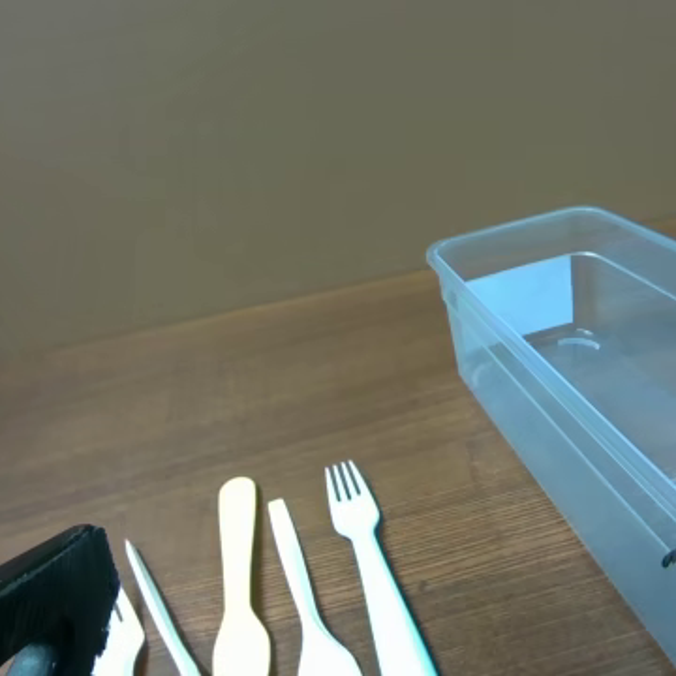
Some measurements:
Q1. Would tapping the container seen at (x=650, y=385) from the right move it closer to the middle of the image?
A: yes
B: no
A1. A

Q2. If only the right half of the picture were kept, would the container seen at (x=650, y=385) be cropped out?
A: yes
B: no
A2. B

